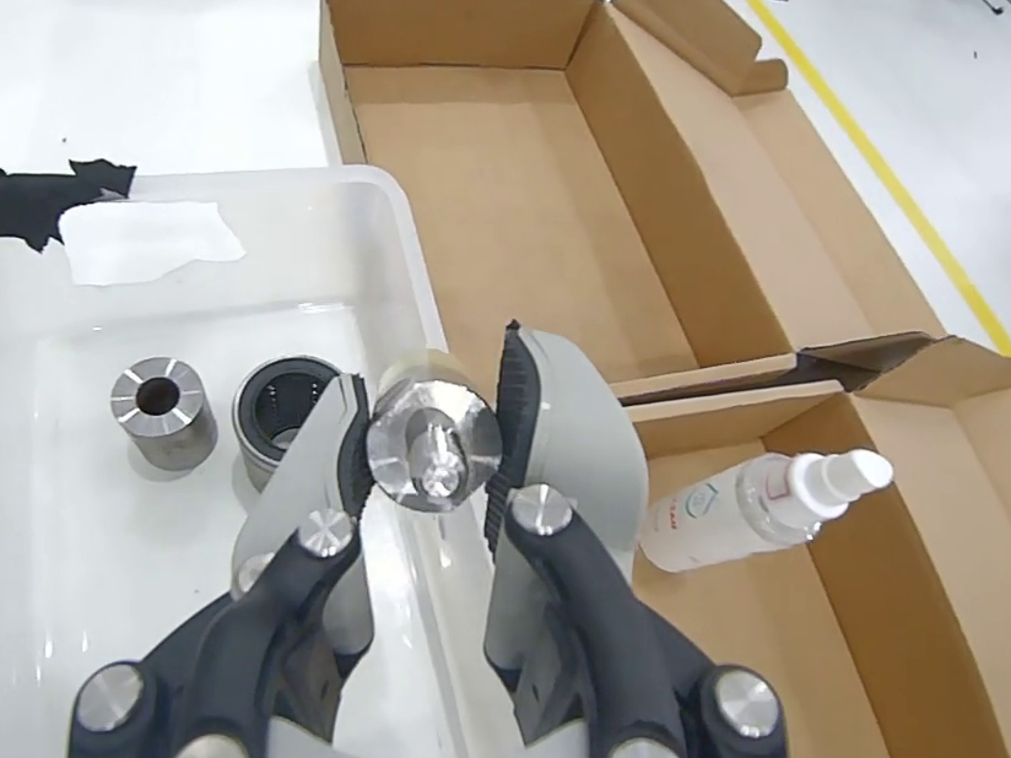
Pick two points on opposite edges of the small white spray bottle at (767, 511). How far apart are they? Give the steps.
Real size ≈ 4.1 cm
Opposite edges: (755, 458), (776, 551)
Size in pixels = √((776 − 755)² + (551 − 458)²) = 95 px
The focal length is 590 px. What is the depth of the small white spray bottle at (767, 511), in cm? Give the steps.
Depth = focal length × real size ÷ size in pixels = 590 × 4.1 ÷ 95 = 25.5 cm
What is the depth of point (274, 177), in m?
0.261
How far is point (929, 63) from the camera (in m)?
2.169
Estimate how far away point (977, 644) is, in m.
0.271
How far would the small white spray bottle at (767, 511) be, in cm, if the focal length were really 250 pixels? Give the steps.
Depth = focal length × real size ÷ size in pixels = 250 × 4.1 ÷ 95 = 10.8 cm
